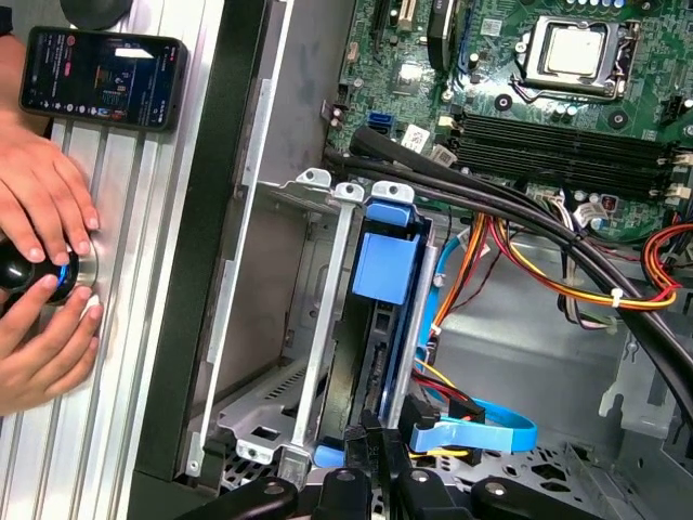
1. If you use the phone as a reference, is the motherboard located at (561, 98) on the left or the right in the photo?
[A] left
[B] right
B
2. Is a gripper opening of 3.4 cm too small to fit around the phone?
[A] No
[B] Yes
B
